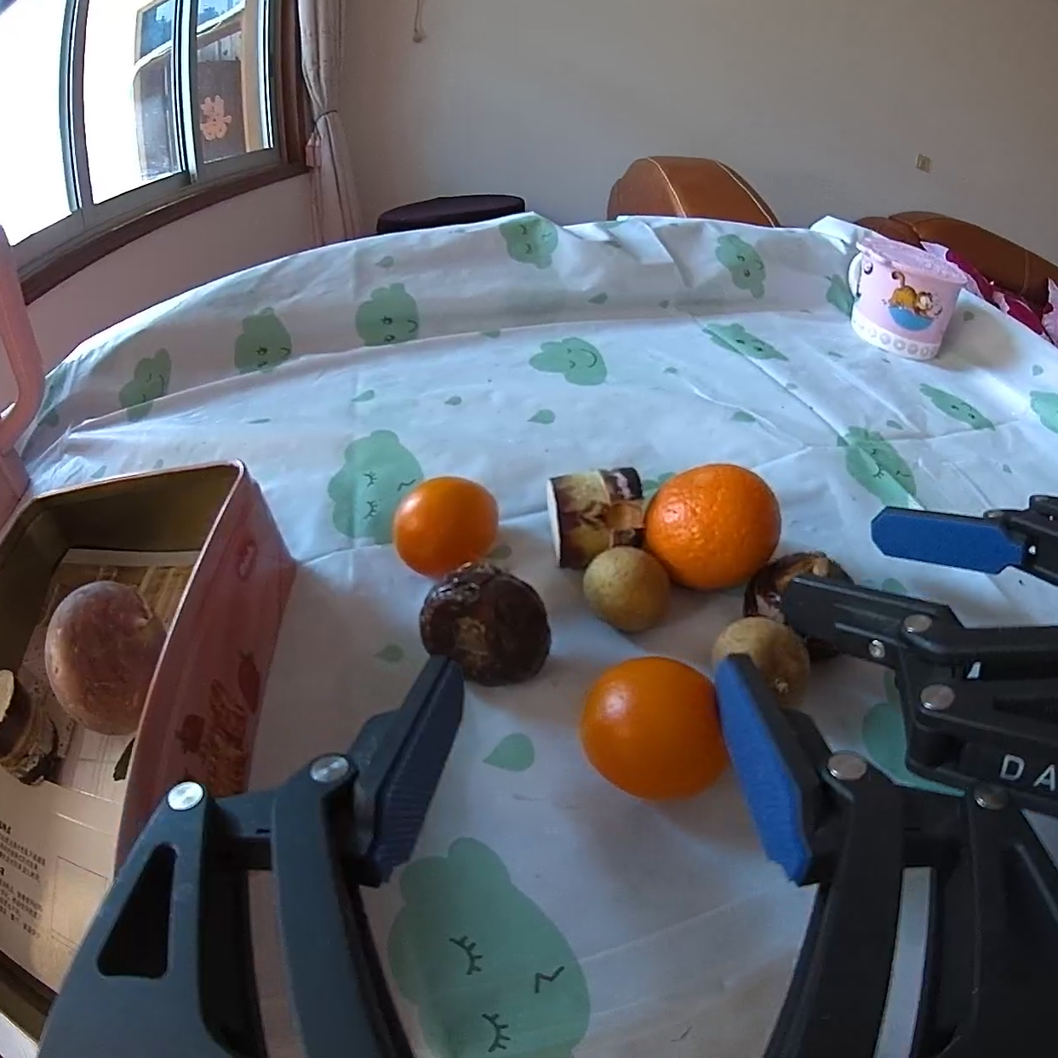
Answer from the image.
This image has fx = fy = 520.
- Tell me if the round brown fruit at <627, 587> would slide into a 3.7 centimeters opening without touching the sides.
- Yes.
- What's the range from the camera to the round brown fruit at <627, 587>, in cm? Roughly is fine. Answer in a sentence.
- The depth of the round brown fruit at <627, 587> is 15 centimeters.
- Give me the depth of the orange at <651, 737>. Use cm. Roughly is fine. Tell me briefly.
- The orange at <651, 737> sits 11 centimeters from the camera.
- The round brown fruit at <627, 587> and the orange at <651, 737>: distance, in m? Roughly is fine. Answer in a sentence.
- The vector from the round brown fruit at <627, 587> to the orange at <651, 737> has a length of 0.05 meters.
